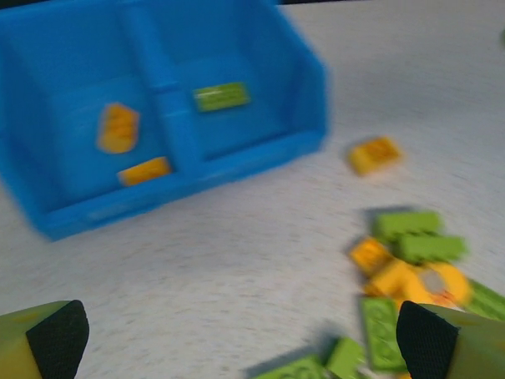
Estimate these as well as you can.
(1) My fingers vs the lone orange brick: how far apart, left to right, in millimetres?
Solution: 153 mm right.
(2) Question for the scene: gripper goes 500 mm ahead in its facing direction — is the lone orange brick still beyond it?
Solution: No.
